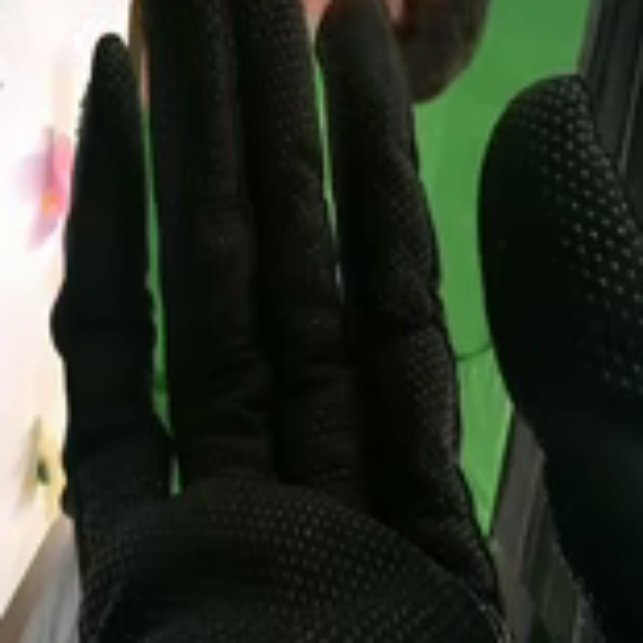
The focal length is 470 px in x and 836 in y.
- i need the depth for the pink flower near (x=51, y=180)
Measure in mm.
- 302 mm.
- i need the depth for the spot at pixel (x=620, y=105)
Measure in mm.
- 2294 mm.
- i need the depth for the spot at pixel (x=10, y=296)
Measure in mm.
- 270 mm.
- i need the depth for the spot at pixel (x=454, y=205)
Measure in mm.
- 1409 mm.
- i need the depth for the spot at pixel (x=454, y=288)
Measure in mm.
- 1445 mm.
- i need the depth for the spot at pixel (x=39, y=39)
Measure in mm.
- 265 mm.
